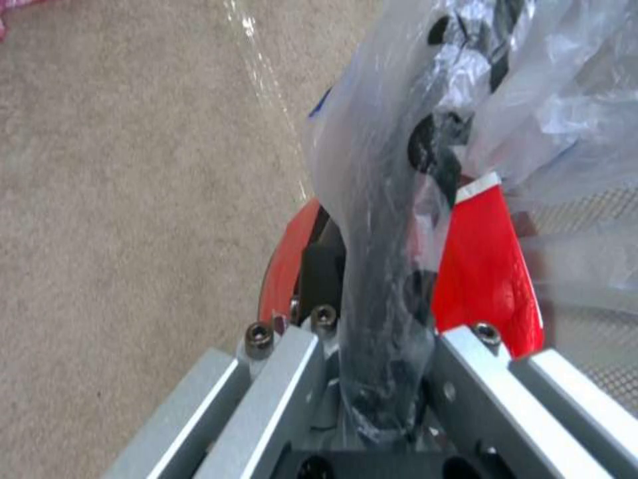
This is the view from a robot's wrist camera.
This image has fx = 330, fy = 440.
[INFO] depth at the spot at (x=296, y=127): 0.536 meters.
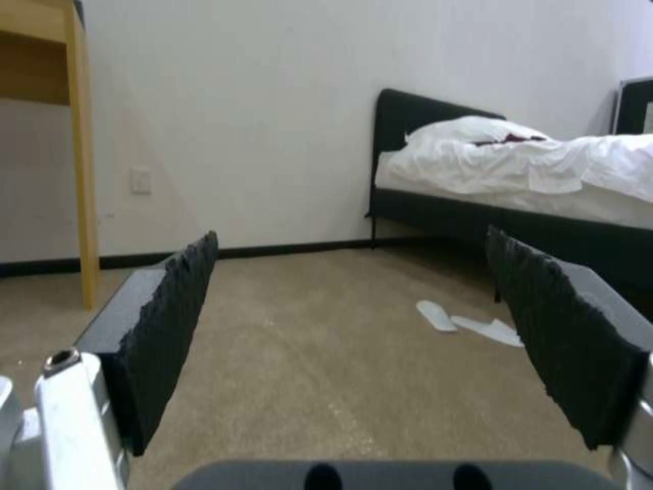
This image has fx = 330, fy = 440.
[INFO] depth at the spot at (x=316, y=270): 1.824 meters.
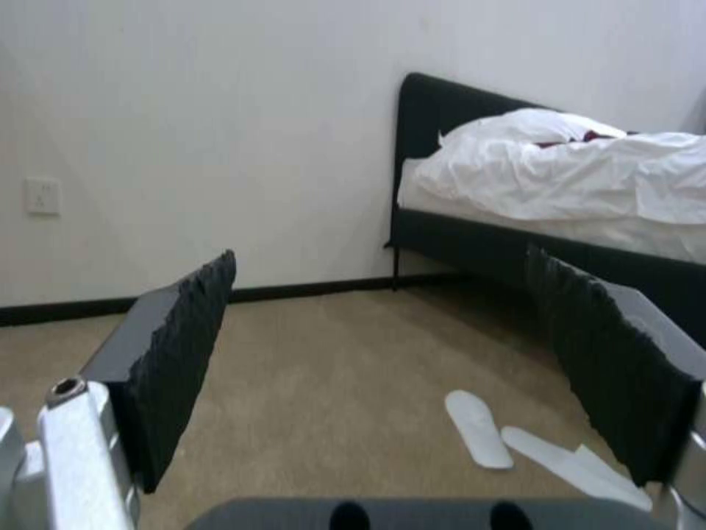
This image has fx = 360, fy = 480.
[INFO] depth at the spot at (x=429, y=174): 1.597 meters.
